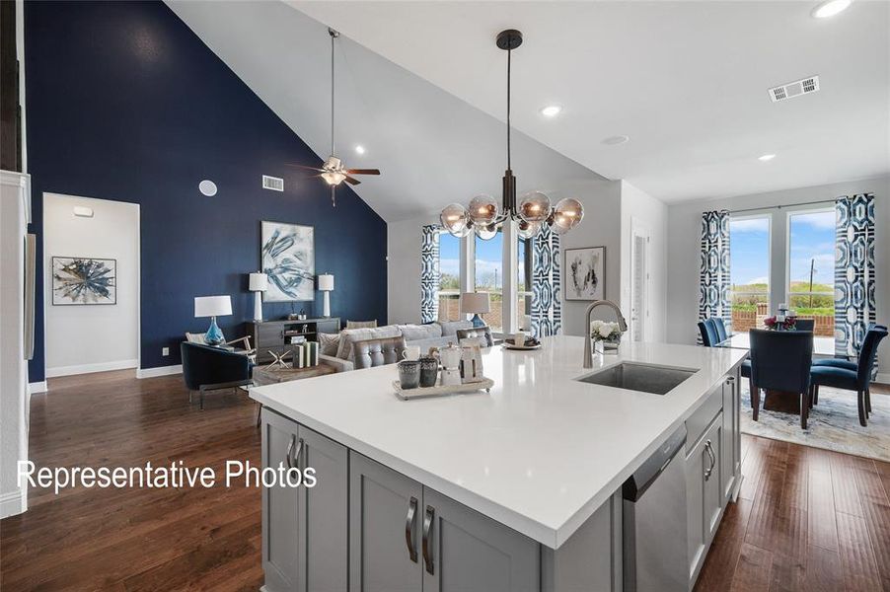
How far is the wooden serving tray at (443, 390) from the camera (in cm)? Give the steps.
Edge pixels: (393, 390), (492, 386)
Real size ≈ 38.6 cm
Size in the image = √((492 − 393)² + (390 − 386)²) = 99 px
Focal length ≈ 410 px
Distance = focal length × real size / size in the image = 410 × 38.6 / 99 = 159.9 cm
